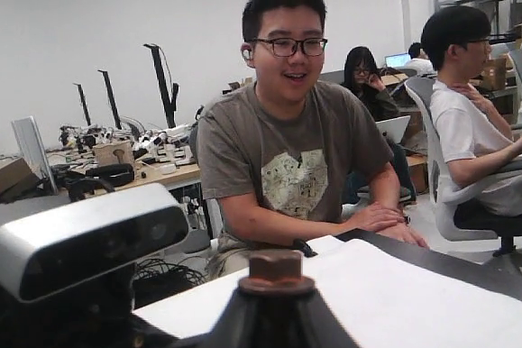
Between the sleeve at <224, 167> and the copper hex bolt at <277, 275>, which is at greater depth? The farther one is the sleeve.
